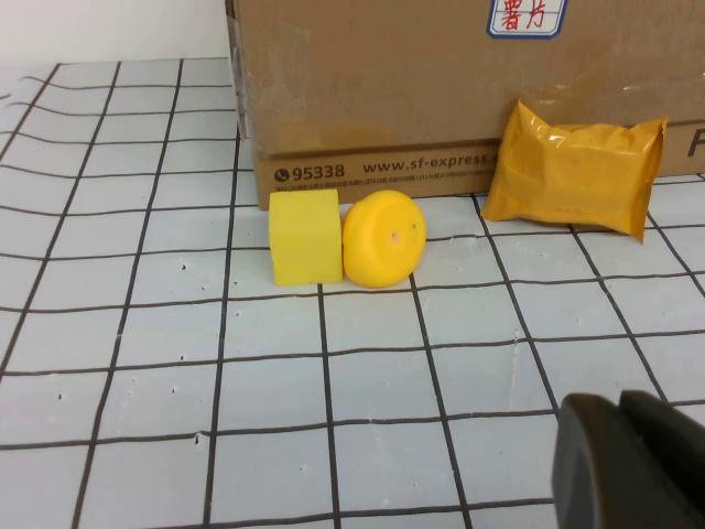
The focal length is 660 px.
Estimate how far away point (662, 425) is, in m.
0.10
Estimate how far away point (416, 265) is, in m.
0.36
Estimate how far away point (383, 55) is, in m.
0.33
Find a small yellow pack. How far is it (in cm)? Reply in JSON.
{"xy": [574, 173], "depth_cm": 34.8}
